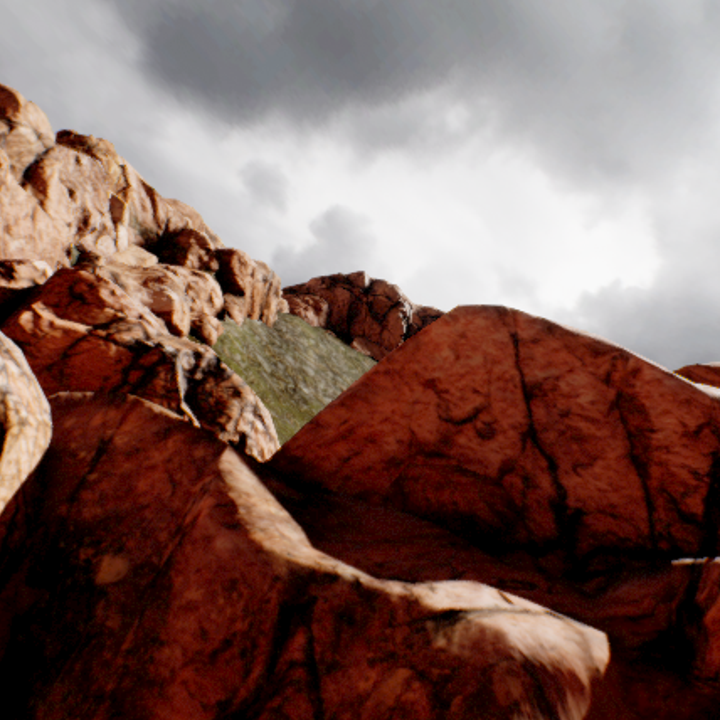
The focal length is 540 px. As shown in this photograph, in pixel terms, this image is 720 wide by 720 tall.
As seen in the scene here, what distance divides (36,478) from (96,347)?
6209mm

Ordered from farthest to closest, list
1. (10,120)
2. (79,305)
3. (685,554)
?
(10,120), (79,305), (685,554)

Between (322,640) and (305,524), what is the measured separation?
3.38 metres

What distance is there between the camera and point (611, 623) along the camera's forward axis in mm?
11395

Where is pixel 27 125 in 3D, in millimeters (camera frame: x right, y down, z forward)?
(-16609, -11878, 27434)

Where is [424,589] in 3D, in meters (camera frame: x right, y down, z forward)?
(1.32, 4.44, 11.03)

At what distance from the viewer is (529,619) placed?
1028cm

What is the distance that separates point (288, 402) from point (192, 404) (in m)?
22.8

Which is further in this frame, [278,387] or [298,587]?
[278,387]

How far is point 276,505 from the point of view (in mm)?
13631

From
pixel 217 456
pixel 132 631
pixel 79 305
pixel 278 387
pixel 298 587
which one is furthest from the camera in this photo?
pixel 278 387

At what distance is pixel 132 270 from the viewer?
38.2 metres

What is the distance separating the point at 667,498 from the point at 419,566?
32.7ft

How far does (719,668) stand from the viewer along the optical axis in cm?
986

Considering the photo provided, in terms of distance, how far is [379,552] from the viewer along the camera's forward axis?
43.1 feet

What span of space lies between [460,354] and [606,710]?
47.3 ft

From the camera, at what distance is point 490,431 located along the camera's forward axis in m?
20.8

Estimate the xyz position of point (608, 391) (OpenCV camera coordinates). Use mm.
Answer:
(9609, 1178, 20284)

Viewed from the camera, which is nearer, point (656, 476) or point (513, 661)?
point (513, 661)

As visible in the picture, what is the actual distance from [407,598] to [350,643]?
1.26 metres

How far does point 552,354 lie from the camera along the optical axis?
73.2ft

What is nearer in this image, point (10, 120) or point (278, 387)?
point (10, 120)

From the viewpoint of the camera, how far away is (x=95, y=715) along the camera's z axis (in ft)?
37.0
